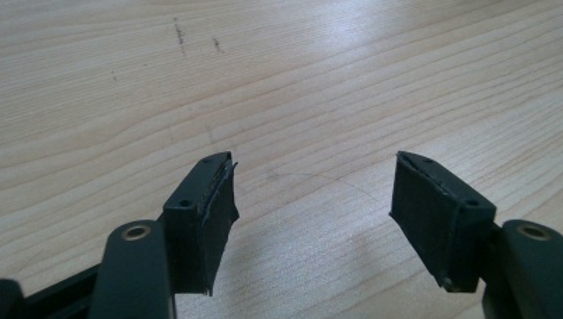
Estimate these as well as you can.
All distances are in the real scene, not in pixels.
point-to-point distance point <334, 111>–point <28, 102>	170 mm.
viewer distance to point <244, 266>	120 mm.
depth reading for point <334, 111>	160 mm.
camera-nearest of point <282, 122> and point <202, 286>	Point <202, 286>.
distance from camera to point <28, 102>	169 mm.
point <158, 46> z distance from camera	191 mm.
